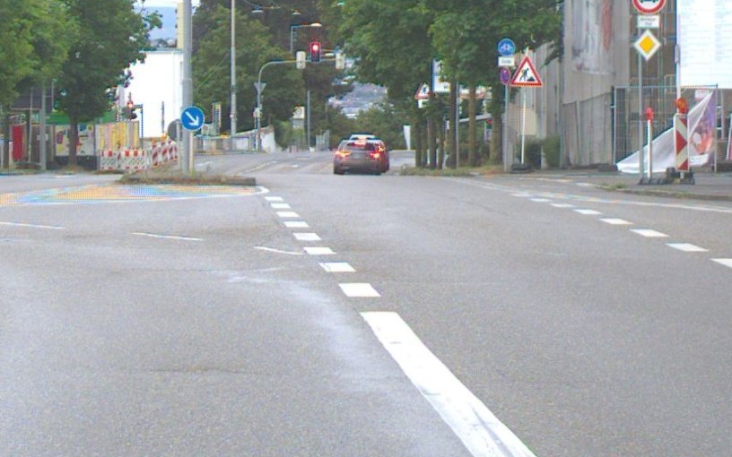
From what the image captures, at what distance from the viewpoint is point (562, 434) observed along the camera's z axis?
1344 centimetres

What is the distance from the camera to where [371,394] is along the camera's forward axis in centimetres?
1530

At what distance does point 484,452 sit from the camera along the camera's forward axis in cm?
1259

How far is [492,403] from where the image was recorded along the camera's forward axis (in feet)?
48.6

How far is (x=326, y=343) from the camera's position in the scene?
18.5 metres

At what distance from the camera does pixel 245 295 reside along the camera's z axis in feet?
73.4
